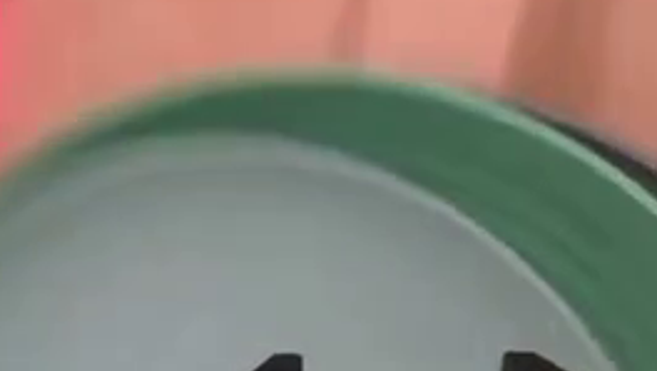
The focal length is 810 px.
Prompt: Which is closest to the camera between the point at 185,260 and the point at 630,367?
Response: The point at 630,367 sits closer.

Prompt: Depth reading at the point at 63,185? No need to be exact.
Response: I'd estimate 21 centimetres.

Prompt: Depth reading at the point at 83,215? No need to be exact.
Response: Around 22 centimetres.

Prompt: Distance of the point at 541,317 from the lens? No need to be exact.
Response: Depth: 20 centimetres.

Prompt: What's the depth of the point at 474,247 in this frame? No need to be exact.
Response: 21 centimetres.

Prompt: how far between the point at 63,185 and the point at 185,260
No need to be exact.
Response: The distance is about 4 centimetres.

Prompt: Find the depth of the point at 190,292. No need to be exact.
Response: Looks like 22 centimetres.

